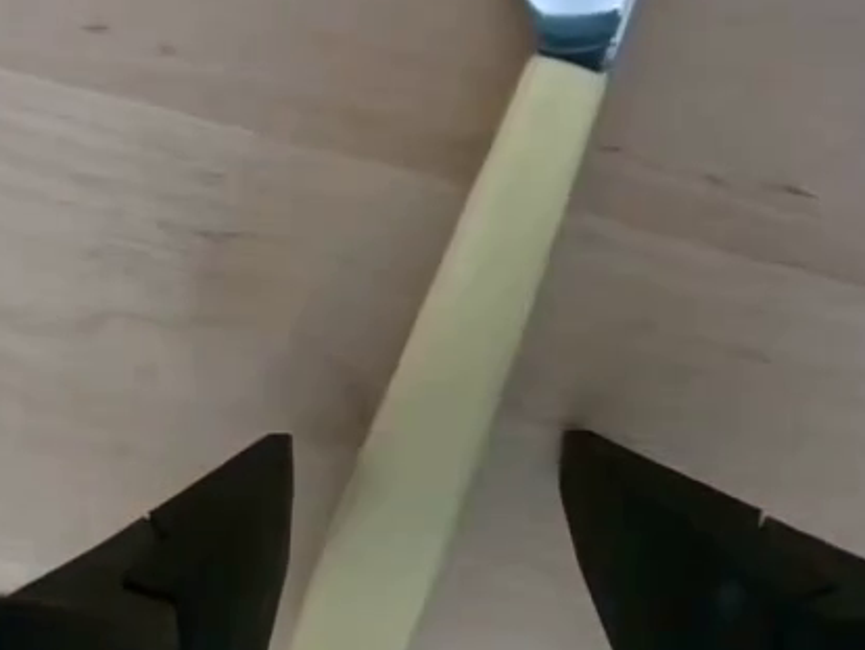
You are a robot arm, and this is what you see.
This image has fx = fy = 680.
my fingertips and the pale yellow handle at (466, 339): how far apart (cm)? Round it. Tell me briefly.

The fingertips are 3 centimeters from the pale yellow handle at (466, 339).

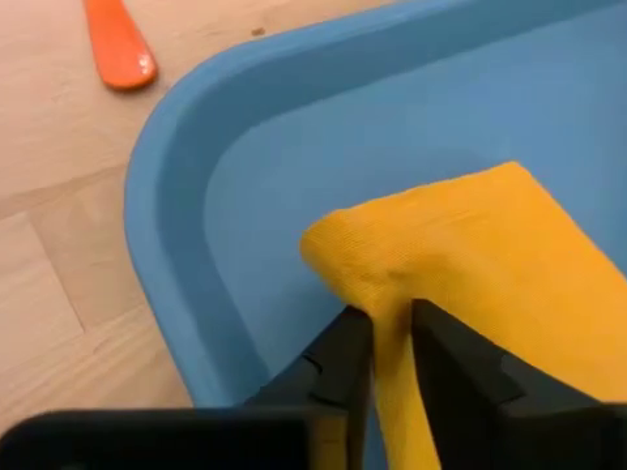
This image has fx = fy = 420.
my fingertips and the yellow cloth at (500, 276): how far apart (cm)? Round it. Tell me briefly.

The fingertips are 4 centimeters from the yellow cloth at (500, 276).

